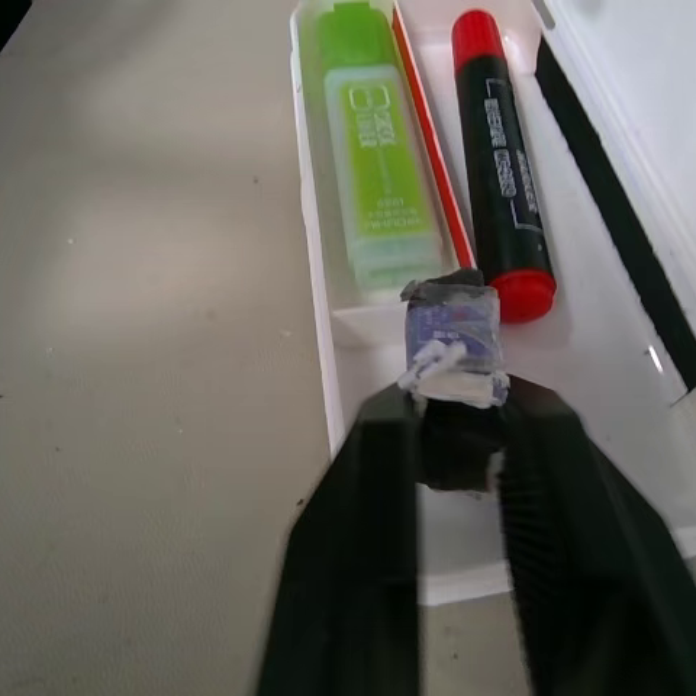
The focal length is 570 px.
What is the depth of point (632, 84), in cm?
15.9
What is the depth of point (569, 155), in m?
0.188
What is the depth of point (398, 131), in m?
0.166
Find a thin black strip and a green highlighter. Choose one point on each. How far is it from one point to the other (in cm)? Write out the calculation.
Thin black strip: at (693, 363), depth ~ 13.8 cm
Green highlighter: at (387, 203), depth ~ 15.2 cm
Offset in the image plane ~ 8.6 cm
Depth offset = 15.2 - 13.8 = 1.4 cm
Total distance = sqrt(offset in the image plane**2 + depth offset**2) = sqrt(8.6**2 + 1.4**2) = 8.7 cm
